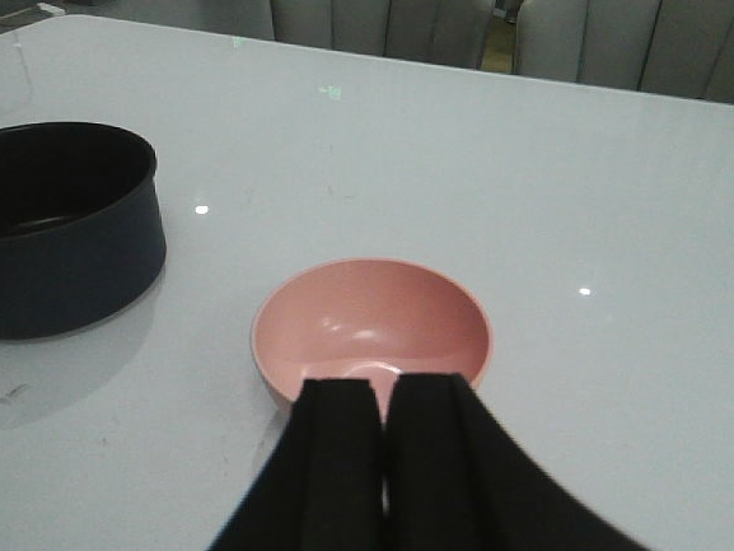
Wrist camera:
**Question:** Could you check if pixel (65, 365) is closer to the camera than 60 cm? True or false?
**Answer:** true

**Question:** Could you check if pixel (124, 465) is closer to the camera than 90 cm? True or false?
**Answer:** true

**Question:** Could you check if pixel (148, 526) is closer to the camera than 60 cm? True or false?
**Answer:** true

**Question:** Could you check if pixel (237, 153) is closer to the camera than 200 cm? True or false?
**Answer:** true

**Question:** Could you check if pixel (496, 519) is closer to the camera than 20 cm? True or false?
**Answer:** true

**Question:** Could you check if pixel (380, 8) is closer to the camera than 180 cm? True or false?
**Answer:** true

